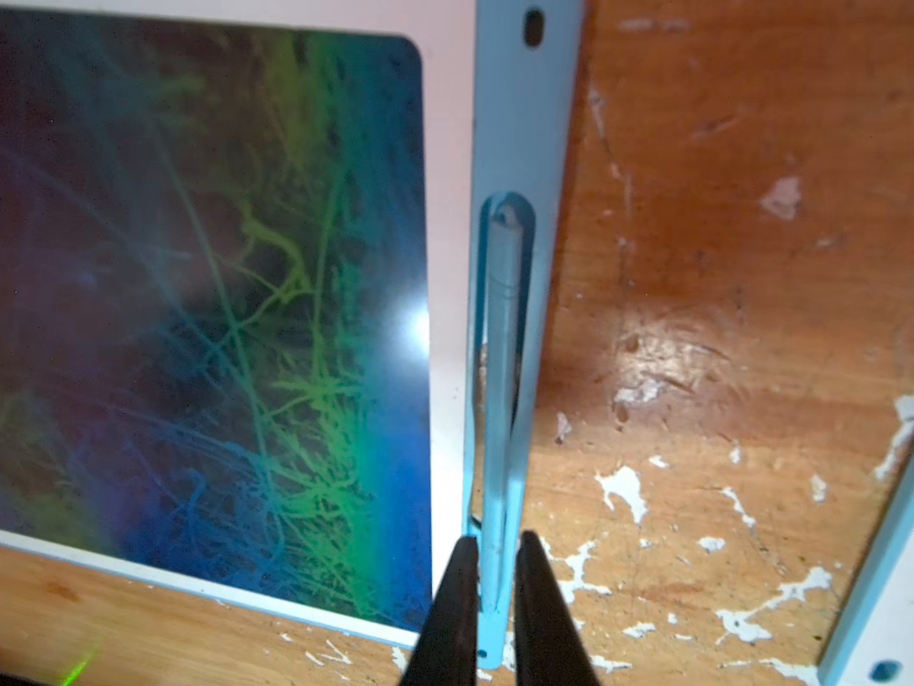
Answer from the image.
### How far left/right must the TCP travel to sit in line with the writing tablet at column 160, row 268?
left by 0.080 meters

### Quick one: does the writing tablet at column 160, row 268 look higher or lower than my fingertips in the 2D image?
higher

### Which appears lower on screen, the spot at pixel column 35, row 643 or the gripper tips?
the spot at pixel column 35, row 643

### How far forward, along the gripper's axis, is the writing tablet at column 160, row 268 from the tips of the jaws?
0.031 meters

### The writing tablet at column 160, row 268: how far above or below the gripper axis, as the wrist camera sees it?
up by 0.051 meters

